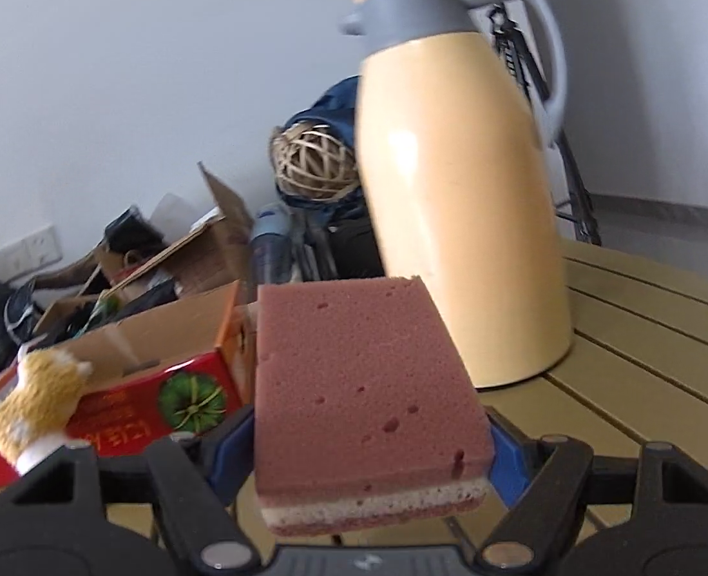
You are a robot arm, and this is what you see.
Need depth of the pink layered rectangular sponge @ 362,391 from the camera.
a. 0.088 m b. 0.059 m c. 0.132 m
c
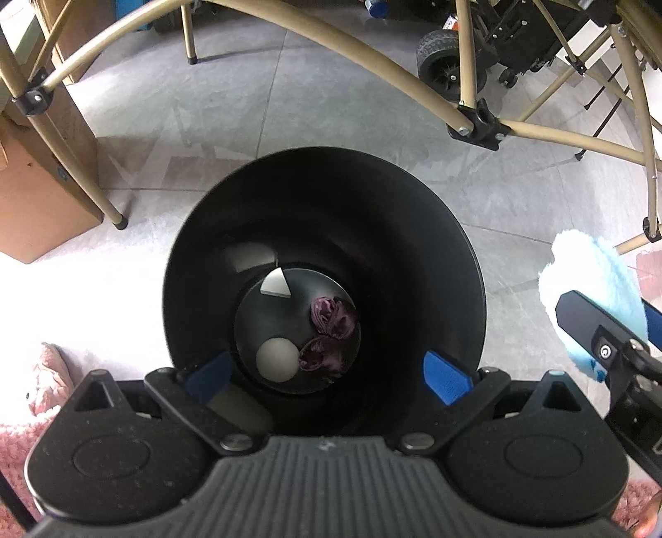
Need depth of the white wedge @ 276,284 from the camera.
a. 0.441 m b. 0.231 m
a
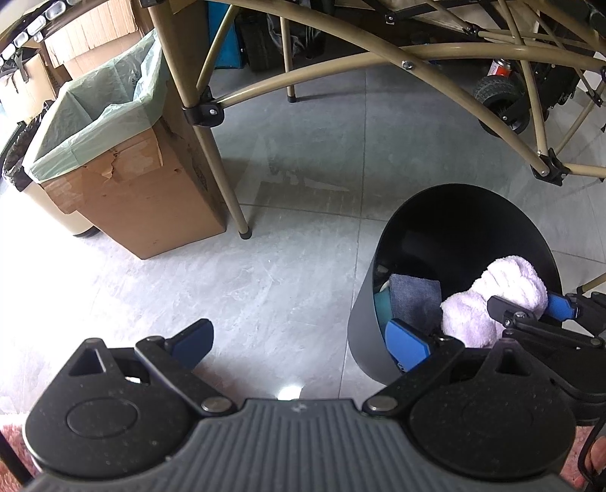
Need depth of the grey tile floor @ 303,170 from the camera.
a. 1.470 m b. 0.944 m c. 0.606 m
c
